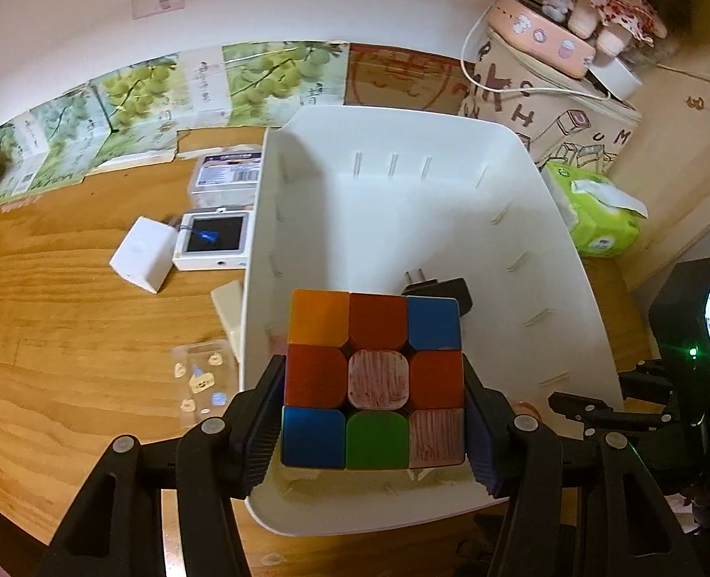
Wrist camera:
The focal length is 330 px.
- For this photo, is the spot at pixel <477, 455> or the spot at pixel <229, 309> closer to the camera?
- the spot at pixel <477, 455>
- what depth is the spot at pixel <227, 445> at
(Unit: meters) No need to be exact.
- 0.07 metres
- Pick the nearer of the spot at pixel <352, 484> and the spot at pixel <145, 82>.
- the spot at pixel <352, 484>
